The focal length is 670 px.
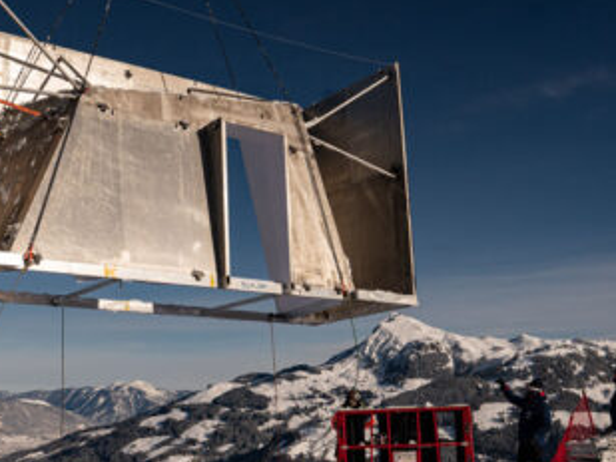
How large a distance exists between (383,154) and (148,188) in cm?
348

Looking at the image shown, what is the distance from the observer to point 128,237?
677cm

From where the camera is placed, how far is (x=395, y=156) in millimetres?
9243

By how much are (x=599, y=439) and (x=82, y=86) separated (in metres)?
7.86

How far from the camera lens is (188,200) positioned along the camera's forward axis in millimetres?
7476

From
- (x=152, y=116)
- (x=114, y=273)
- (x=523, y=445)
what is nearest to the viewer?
(x=114, y=273)

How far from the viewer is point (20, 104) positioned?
25.5 ft

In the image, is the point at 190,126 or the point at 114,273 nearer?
the point at 114,273

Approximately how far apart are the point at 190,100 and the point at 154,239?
2028 mm

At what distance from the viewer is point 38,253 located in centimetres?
600

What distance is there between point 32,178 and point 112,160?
853mm

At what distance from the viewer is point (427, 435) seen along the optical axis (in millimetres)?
9869

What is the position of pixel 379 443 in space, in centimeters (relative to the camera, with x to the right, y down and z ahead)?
(104, 313, 993)

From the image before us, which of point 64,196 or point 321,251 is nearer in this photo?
point 64,196

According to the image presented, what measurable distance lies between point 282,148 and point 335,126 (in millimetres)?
1408

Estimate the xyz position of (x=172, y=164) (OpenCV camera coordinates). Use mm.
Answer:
(-1537, -754, 7560)

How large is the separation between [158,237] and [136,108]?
1578 mm

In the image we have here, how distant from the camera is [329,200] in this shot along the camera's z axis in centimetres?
947

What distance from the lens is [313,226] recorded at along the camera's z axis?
8757mm

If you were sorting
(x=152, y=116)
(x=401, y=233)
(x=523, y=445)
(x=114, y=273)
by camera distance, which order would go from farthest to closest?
(x=523, y=445), (x=401, y=233), (x=152, y=116), (x=114, y=273)

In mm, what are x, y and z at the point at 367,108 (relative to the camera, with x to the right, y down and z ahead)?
(777, -1660, 9619)

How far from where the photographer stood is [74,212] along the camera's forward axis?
21.3 ft

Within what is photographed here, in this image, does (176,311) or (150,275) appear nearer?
(150,275)
